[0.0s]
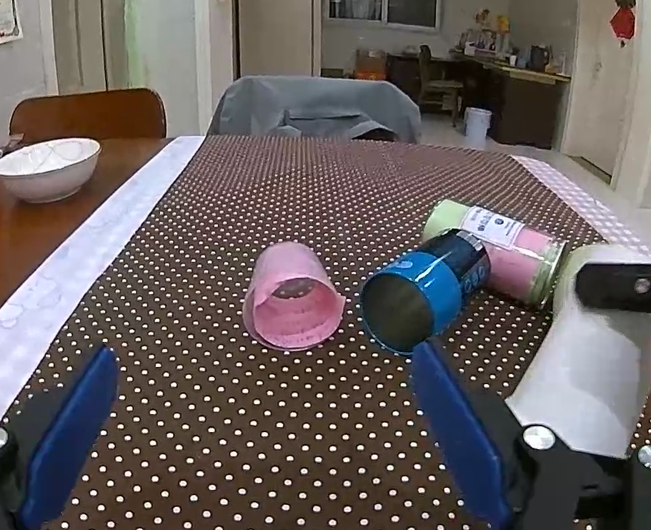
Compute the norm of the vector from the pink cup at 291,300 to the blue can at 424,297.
3.8 inches

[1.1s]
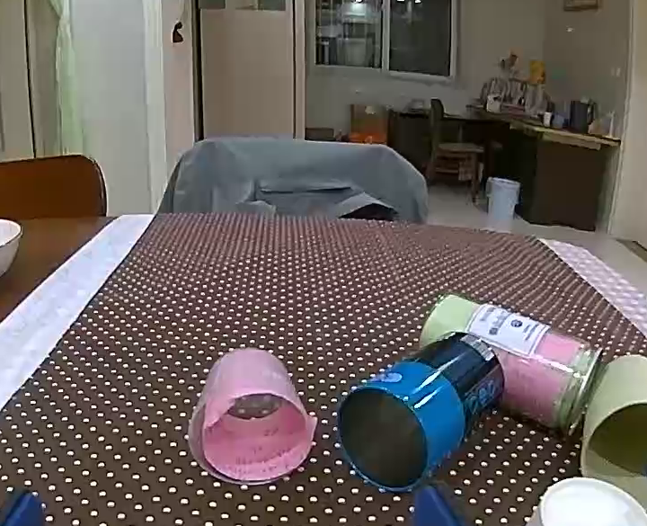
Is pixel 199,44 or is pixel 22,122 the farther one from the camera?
Pixel 199,44

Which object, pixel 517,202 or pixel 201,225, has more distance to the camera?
Pixel 517,202

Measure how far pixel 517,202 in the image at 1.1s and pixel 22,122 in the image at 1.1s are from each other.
129.3 inches

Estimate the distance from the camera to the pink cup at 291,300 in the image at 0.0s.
12.8 inches

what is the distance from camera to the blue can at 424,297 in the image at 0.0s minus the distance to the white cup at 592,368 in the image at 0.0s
5.4 inches

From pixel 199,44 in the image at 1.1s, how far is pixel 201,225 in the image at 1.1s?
130.7 inches

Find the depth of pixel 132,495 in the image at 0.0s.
7.9 inches

